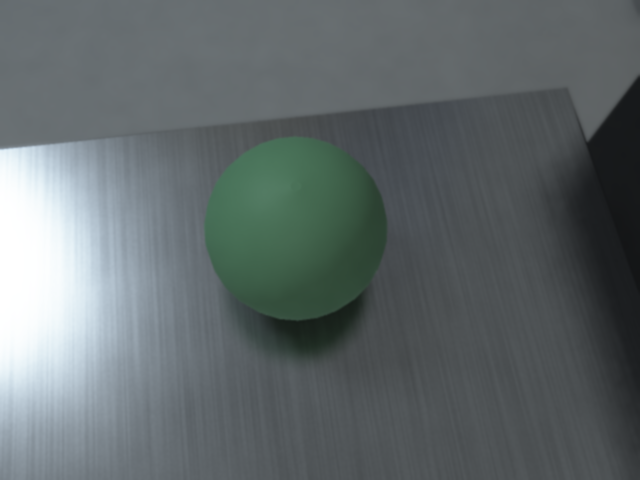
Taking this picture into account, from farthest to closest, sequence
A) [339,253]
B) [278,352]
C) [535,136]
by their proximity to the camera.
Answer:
[535,136], [278,352], [339,253]

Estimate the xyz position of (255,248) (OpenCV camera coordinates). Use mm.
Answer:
(-18, 2, 178)

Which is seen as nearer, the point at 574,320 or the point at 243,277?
the point at 243,277

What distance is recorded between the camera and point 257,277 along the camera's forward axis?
0.18 metres

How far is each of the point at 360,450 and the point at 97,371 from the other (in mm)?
89

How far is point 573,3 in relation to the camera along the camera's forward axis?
4.802ft

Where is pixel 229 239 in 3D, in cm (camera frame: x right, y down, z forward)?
(-2.5, 0.0, 18.3)

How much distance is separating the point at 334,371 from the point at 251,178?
73 millimetres

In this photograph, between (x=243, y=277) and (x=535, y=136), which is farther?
(x=535, y=136)

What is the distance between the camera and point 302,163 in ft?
0.60

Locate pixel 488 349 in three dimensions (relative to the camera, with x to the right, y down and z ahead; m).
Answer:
(0.057, 0.037, 0.220)

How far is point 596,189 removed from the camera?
246 millimetres

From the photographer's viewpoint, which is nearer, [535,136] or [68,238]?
[68,238]

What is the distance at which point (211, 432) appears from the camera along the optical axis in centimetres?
20.7

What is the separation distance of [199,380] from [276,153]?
0.263 feet

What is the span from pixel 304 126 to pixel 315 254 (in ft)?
0.29

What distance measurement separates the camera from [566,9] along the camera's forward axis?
4.777 feet

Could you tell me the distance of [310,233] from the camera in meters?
0.18

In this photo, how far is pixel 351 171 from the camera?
0.616ft

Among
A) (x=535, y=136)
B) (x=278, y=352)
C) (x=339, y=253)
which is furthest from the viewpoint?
(x=535, y=136)

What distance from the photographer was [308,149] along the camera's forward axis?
187mm

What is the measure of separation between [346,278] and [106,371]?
3.47 inches

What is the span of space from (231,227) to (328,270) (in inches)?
1.16
